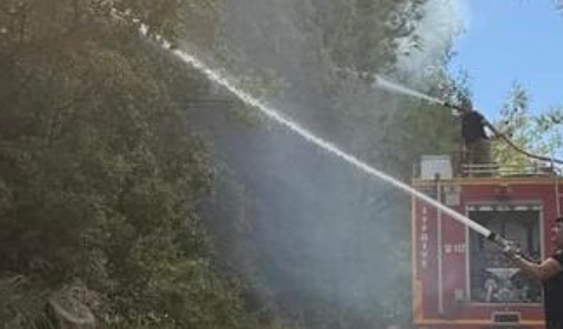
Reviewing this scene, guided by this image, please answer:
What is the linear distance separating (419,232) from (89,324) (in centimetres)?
844

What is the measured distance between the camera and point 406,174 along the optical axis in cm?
1854

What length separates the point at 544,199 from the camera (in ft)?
44.4

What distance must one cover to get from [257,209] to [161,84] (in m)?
4.19

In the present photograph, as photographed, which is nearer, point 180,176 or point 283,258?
point 180,176

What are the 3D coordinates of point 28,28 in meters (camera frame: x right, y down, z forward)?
(-1.60, -0.86, 6.66)

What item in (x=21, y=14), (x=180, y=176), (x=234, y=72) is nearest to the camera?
(x=21, y=14)

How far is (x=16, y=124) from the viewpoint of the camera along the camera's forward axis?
267 inches

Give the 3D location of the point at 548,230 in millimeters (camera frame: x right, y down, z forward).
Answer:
(3471, 863, 13433)

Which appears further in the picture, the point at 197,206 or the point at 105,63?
the point at 197,206

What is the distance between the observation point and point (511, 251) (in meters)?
7.53

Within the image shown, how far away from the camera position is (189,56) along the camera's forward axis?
1117 cm

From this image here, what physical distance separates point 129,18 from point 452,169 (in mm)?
7669

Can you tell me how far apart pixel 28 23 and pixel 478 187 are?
825 cm

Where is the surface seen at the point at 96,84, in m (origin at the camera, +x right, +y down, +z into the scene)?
(-1.25, -0.54, 7.11)

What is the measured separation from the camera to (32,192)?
21.5 feet

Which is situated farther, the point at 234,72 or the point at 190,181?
the point at 234,72

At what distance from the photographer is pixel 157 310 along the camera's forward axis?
782cm

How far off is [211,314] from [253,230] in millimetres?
4010

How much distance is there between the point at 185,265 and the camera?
852 centimetres

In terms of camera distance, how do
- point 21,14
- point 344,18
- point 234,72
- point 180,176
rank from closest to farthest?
point 21,14, point 180,176, point 234,72, point 344,18

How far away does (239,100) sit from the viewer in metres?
11.5

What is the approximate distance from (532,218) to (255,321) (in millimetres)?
4326
